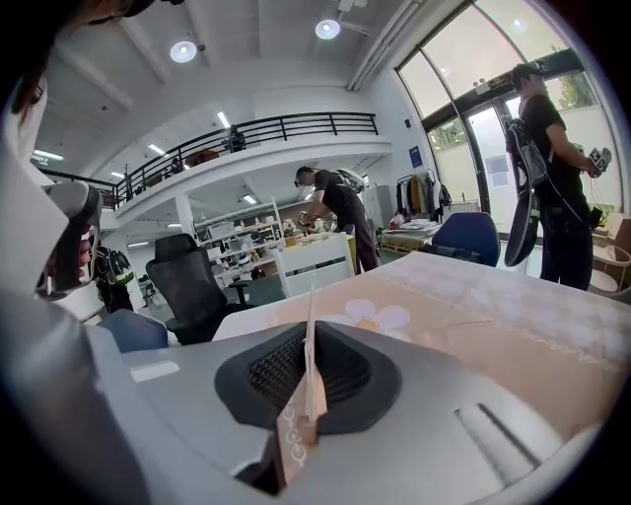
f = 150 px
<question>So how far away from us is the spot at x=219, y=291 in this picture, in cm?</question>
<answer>about 111.2 cm</answer>
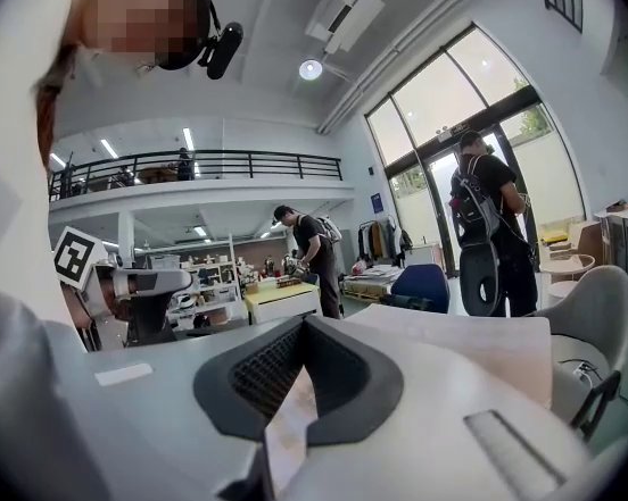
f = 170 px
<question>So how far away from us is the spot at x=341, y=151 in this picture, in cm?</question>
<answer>about 466.1 cm</answer>
